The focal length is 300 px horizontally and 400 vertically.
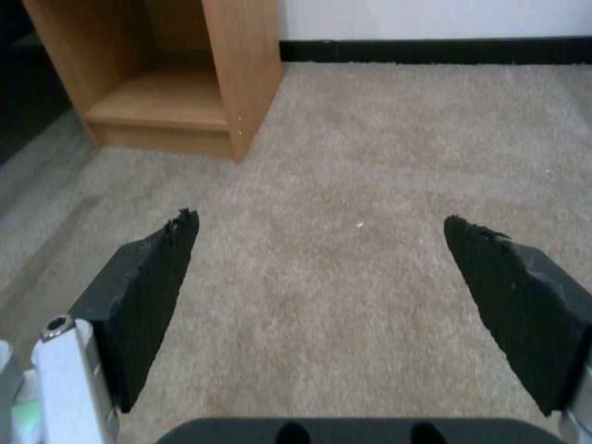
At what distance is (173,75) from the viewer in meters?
0.760

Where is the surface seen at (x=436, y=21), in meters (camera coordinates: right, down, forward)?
(0.352, -0.376, 0.745)

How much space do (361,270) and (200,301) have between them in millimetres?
240

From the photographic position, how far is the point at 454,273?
423 mm

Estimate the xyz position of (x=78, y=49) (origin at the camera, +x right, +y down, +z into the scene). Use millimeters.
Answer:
(-477, -284, 654)

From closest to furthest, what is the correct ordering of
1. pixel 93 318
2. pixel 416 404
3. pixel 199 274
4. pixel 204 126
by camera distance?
pixel 93 318 → pixel 416 404 → pixel 199 274 → pixel 204 126

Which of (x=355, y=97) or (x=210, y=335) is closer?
(x=210, y=335)

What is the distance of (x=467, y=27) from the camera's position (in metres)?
0.734

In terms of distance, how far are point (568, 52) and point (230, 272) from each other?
2.822 ft

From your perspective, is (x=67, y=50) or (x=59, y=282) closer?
(x=59, y=282)

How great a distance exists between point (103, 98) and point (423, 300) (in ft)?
2.537

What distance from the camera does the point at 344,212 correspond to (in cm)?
51.7

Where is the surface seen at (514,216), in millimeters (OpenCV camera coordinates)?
(344, -7, 468)

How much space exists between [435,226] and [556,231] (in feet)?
0.560

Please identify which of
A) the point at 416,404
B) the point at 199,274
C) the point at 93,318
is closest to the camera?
the point at 93,318

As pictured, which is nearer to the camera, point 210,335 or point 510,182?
point 210,335

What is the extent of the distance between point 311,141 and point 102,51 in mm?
527

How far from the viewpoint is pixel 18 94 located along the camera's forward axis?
986mm

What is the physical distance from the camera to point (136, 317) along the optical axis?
0.260 ft

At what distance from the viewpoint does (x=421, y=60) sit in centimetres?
79.4

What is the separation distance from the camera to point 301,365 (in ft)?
1.225

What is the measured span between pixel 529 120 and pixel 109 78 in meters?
0.951

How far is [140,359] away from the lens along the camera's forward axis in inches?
3.18
